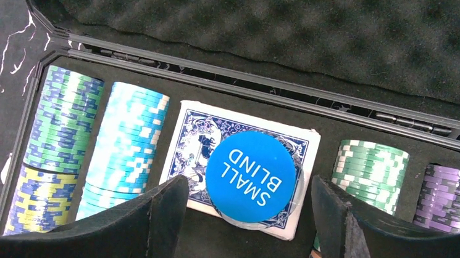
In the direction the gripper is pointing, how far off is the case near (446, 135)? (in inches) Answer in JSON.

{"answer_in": 0.8}

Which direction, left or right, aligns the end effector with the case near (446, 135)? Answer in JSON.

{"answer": "right"}

